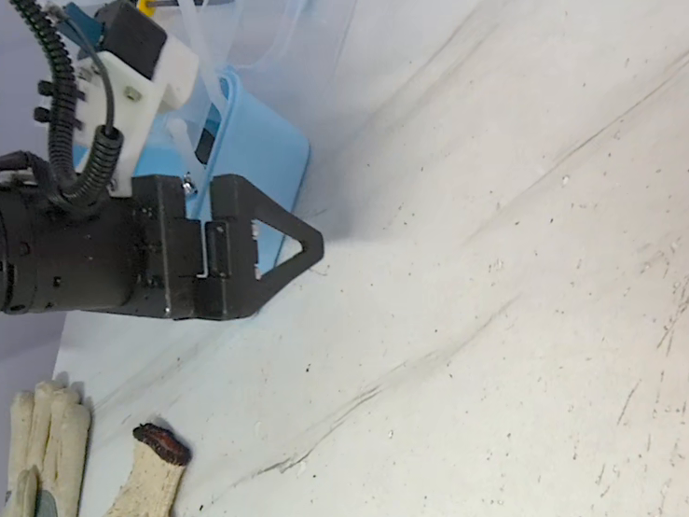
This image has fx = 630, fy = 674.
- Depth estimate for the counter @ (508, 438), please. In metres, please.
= 0.305
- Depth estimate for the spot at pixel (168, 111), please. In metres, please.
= 0.405
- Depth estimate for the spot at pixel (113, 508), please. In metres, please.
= 0.528
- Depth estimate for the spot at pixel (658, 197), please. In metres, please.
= 0.287
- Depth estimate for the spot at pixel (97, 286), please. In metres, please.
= 0.344
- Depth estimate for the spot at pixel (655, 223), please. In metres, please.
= 0.284
